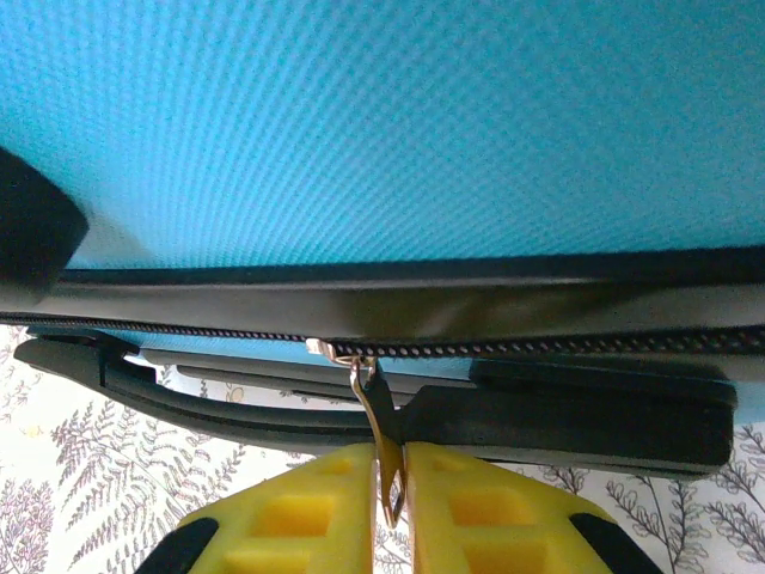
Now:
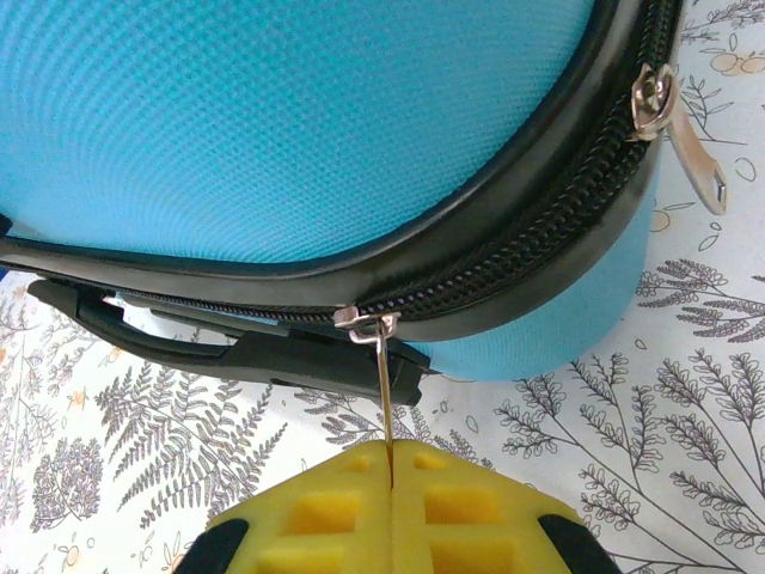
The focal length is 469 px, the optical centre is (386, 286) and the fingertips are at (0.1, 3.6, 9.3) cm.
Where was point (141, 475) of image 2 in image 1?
[97, 529]
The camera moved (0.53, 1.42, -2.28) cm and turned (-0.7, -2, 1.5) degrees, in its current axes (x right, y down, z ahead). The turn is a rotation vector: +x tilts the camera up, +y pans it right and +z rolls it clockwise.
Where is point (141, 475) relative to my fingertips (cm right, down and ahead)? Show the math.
Same point in image 1: (97, 529)
Lens distortion: small
With the camera's turn undone = (97, 529) rotated by (0.7, 2, -1.5) degrees = (127, 524)
Shift in y = 524 − 475 = 49 px
Pixels from centre = 524 − 286 = 238 px
Depth = (focal length × move down − pixels from centre × move ahead) / shift = (469 × 1.42 − 238 × (-2.28)) / 49 = (665.98 − (-542.64)) / 49 = 1208.62 / 49 = 24.7 cm
Right of the camera ≈ -13.1 cm
Down from the camera ≈ 10.1 cm
Offset = (right, down, depth) − fingertips = (-13.1, 10.1, 24.7) − (0.1, 3.6, 9.3) = (-13.2, 6.5, 15.4) cm
Would closing now pinch that exact spot? no
